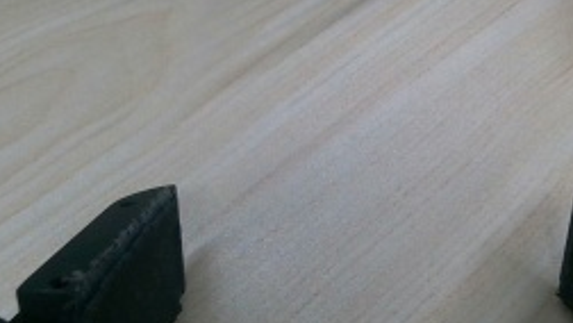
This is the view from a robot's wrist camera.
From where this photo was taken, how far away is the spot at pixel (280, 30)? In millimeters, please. 142 mm
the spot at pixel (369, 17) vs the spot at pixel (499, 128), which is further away the spot at pixel (369, 17)
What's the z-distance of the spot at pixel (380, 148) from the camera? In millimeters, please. 120 mm
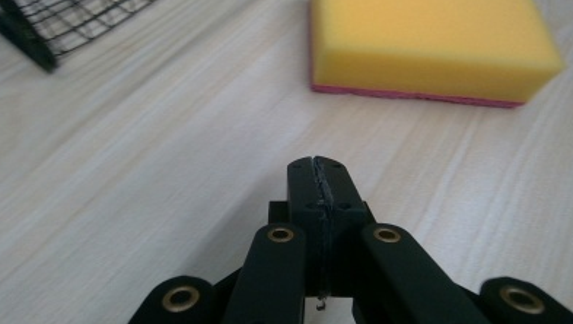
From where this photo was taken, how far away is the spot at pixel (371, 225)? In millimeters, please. 75 mm
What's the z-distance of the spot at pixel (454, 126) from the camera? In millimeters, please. 156 mm
